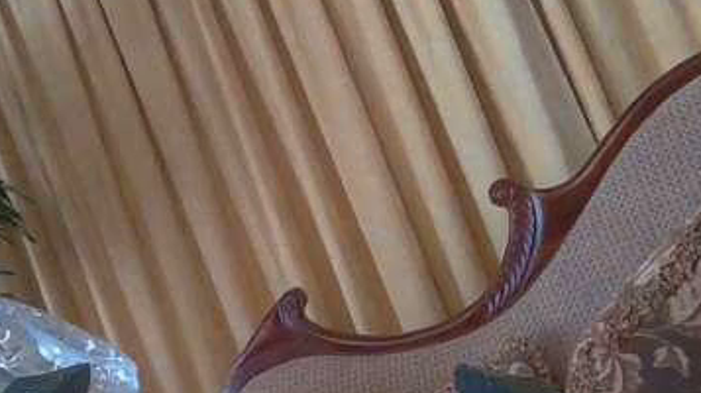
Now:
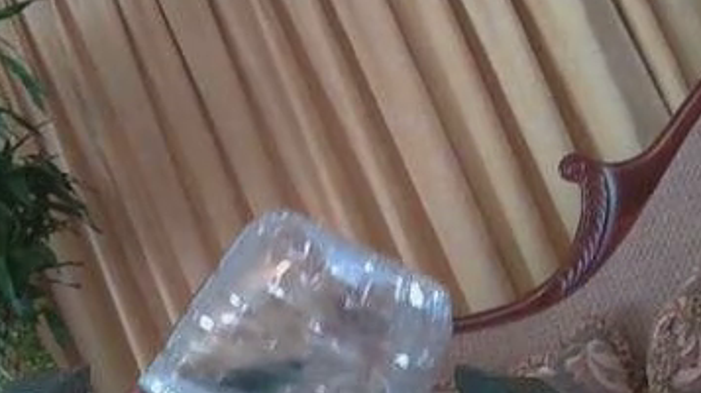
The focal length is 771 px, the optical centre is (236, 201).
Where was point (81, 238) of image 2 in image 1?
[15, 247]
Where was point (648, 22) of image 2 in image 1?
[579, 54]
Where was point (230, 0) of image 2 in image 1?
[175, 13]
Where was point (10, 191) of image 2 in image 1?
out of view
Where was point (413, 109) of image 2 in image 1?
[352, 128]
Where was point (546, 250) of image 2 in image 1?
[476, 273]
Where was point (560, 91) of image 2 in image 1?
[494, 117]
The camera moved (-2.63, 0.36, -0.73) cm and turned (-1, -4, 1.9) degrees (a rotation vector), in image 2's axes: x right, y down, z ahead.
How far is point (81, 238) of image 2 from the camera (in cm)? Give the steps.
In image 1: (15, 247)
Lens distortion: small
Corrected for the turn = (15, 247) rotated by (1, 4, -1.9) degrees = (74, 239)
Disparity in x = 74 - 81 = -7 px, too small to triangulate
Estimated depth: about 283.6 cm
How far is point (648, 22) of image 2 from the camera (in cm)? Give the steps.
In image 1: (579, 54)
Lens distortion: small
Corrected for the turn = (579, 54) rotated by (1, 4, -1.9) degrees = (642, 22)
Disparity in x = 642 - 648 = -6 px, too small to triangulate
Estimated depth: about 202.0 cm
